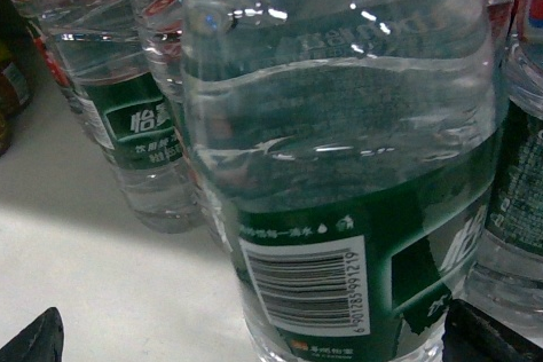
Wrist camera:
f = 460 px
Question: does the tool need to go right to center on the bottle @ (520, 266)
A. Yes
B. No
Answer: A

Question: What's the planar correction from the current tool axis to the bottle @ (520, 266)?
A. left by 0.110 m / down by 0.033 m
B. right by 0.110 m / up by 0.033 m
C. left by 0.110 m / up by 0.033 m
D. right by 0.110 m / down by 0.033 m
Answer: D

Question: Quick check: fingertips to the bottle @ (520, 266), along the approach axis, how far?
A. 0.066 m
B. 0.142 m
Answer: A

